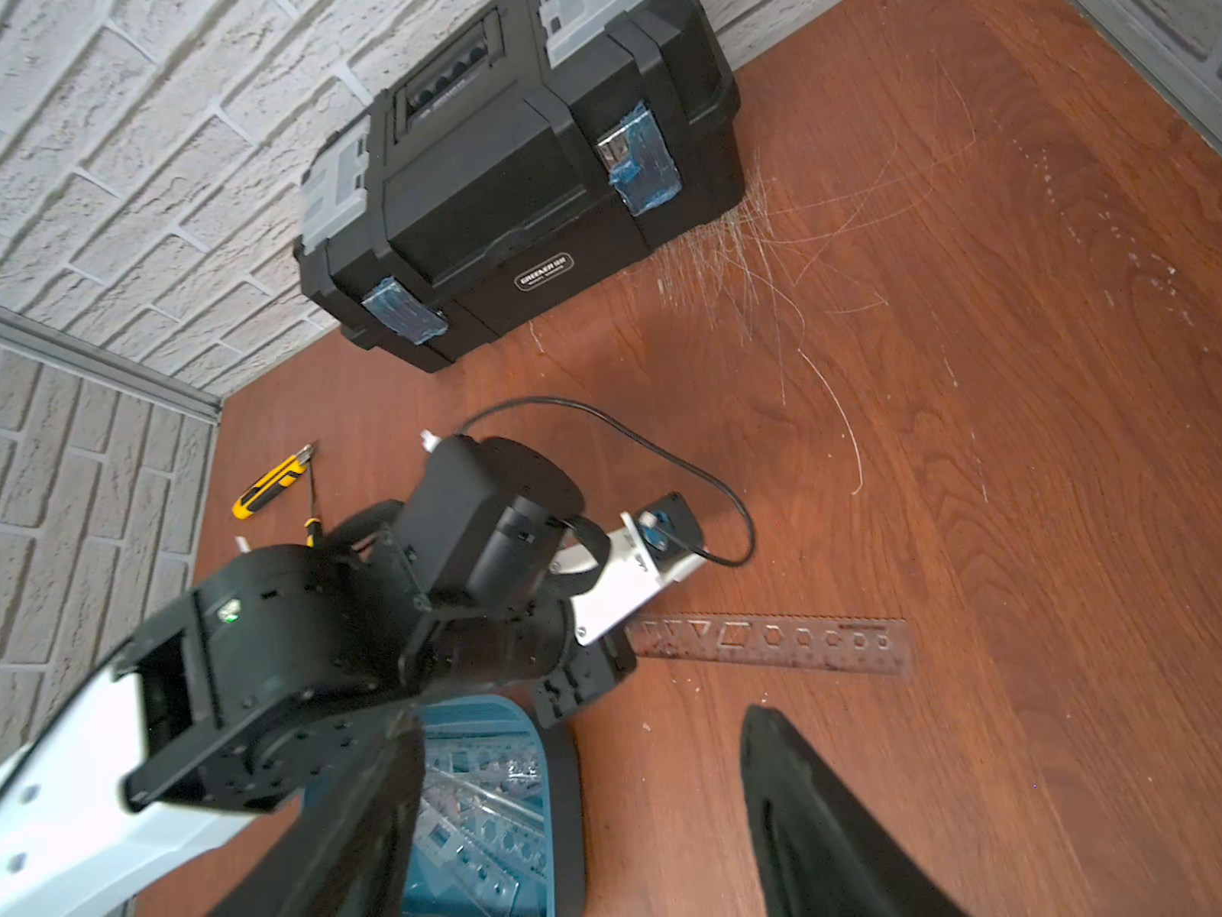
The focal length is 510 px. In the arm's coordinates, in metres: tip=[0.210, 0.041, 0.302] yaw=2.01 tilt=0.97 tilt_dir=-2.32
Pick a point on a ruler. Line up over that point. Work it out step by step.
Ruler: pixel (835, 644)
Where the gripper would land: (806, 707)
Gap right in the picture ≈ 0.022 m
Gap up in the picture ≈ 0.036 m
Picture right, in the arm's axes = (cos(yaw), sin(yaw)) = (cos(2.01), sin(2.01)) = (-0.425, 0.905)
Picture up, in the arm's axes = (-sin(yaw), cos(yaw)) = (-0.905, -0.425)
Move = gap right × picture right + gap up × picture up = 0.022 × (-0.425, 0.905) + 0.036 × (-0.905, -0.425) = (-0.042, 0.005) m
Goal = tip + move = (0.210, 0.041) + (-0.042, 0.005) = (0.168, 0.046) m
Distance to move = √((-0.042)² + 0.005²) = 0.042 m
Lined up already (within 0.02 m)? 0.042 ≥ 0.02, so no
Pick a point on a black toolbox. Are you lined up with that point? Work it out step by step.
Black toolbox: pixel (545, 150)
Where the gripper would land: (806, 707)
Gap right in the picture ≈ -0.110 m
Gap up in the picture ≈ 0.353 m
Picture right, in the arm's axes = (cos(yaw), sin(yaw)) = (cos(2.01), sin(2.01)) = (-0.425, 0.905)
Picture up, in the arm's axes = (-sin(yaw), cos(yaw)) = (-0.905, -0.425)
Move = gap right × picture right + gap up × picture up = -0.110 × (-0.425, 0.905) + 0.353 × (-0.905, -0.425) = (-0.273, -0.250) m
Goal = tip + move = (0.210, 0.041) + (-0.273, -0.250) = (-0.063, -0.209) m
Distance to move = √((-0.273)² + (-0.250)²) = 0.370 m
Lined up (within 0.02 m)? 0.370 ≥ 0.02, so no
